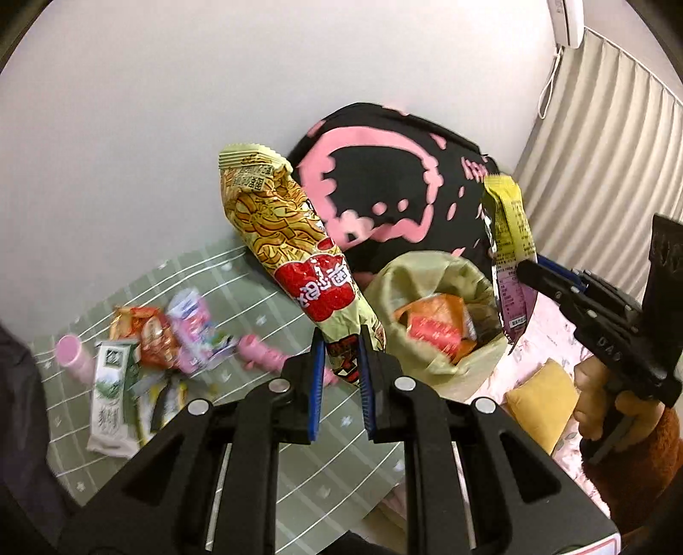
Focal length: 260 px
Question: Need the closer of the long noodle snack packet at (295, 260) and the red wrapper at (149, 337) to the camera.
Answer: The long noodle snack packet is closer.

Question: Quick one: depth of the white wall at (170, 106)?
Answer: Somewhere near 21.1 centimeters.

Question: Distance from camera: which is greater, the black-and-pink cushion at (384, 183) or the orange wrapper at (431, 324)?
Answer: The black-and-pink cushion is farther.

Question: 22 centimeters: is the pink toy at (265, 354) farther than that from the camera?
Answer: Yes.

